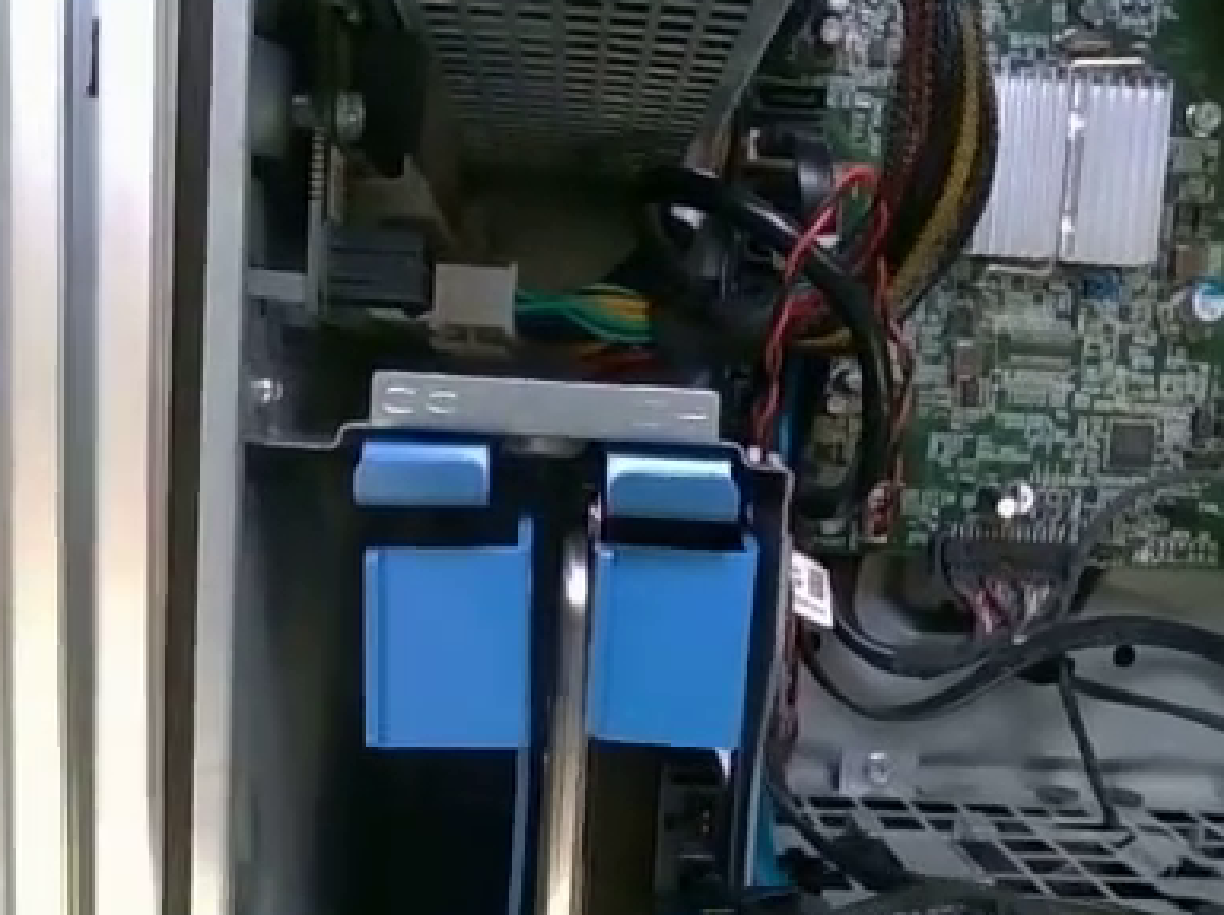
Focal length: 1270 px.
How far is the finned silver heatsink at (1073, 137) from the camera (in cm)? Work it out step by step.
Actual size ~ 4.4 cm
Endpoints: (1063, 262), (1079, 68)
Apparent size = sqrt((1079 - 1063)**2 + (262 - 68)**2) = 195 px
Depth = focal length * actual size / apparent size = 1270 * 4.4 / 195 = 28.7 cm
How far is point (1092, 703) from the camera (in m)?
0.325
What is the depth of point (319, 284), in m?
0.169
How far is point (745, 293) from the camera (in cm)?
25.1
